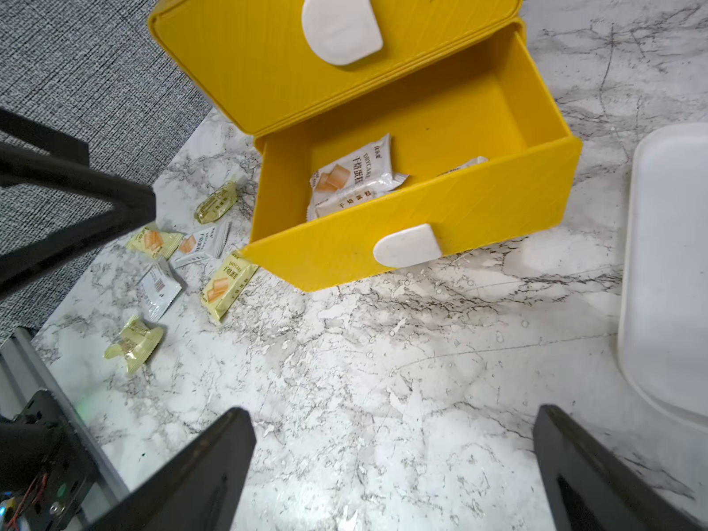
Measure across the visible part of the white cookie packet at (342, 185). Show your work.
Actual size ≈ 7.4 cm
Endpoints: (309, 203), (390, 161)
Size in pixels = √((390 − 309)² + (203 − 161)²) = 91 px
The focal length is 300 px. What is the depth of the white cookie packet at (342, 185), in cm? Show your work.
Depth = focal length × actual size ÷ size in pixels = 300 × 7.4 ÷ 91 = 24.4 cm
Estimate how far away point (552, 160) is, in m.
0.138
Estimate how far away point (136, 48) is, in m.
0.605
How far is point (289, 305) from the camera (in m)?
0.337
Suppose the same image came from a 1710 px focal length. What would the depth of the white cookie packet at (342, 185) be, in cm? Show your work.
Depth = focal length × actual size ÷ size in pixels = 1710 × 7.4 ÷ 91 = 139.1 cm
